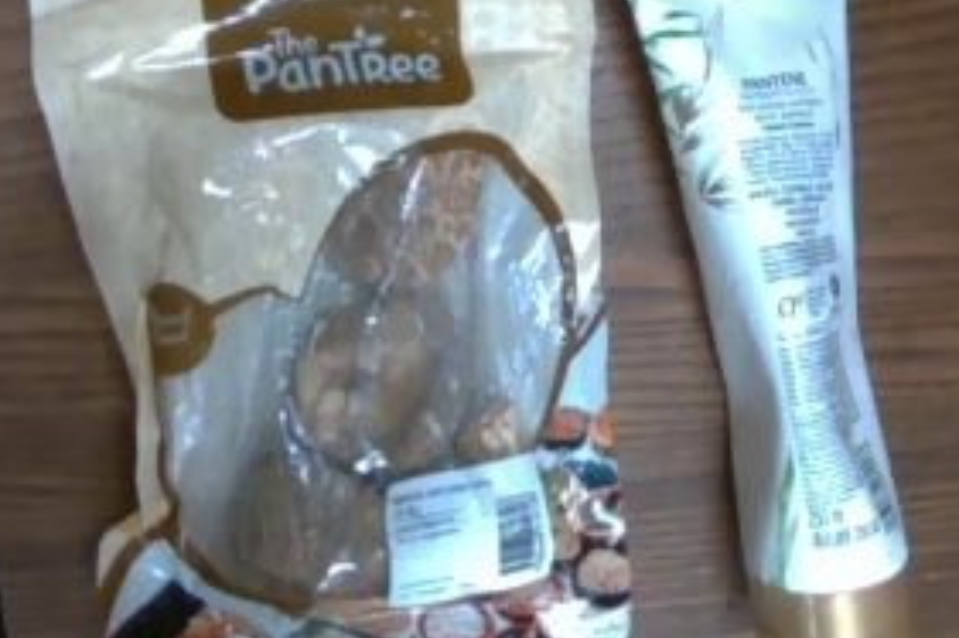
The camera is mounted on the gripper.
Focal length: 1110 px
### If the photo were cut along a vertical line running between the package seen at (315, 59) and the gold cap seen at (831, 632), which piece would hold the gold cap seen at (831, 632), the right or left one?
right

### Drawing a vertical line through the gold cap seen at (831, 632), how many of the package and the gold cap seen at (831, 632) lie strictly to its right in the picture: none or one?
none

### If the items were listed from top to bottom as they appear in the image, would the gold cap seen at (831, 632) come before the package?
no

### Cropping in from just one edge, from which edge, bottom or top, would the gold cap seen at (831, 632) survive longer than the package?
top

